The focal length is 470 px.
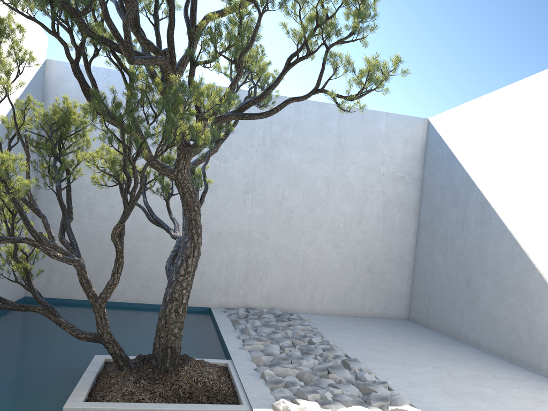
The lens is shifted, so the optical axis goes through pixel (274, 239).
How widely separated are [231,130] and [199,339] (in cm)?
204

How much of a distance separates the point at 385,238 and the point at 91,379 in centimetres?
442

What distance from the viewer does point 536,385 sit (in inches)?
148

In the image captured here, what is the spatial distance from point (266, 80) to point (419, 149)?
128 inches

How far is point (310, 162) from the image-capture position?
613 centimetres

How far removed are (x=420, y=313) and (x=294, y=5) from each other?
489 cm

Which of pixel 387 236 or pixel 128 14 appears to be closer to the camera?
pixel 128 14

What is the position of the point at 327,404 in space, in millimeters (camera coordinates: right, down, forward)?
(315, 976, 2800)

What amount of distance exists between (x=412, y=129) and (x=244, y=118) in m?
4.60

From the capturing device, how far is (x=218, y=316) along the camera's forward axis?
212 inches

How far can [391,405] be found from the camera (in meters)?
2.88

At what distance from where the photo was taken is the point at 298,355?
12.6ft

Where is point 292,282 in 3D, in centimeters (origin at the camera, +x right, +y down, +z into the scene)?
(25, 56, 613)

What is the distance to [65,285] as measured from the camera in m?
5.57

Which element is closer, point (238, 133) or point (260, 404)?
point (260, 404)

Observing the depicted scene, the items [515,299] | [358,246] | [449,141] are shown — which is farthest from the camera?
[358,246]

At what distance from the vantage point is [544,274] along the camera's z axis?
4.19 m

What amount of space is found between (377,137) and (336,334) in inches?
109

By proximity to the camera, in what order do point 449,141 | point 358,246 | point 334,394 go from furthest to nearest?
point 358,246 > point 449,141 > point 334,394

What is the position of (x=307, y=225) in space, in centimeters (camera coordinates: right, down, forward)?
(44, -19, 615)

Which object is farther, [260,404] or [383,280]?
[383,280]

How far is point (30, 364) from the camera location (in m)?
3.24

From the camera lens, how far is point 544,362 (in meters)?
4.11
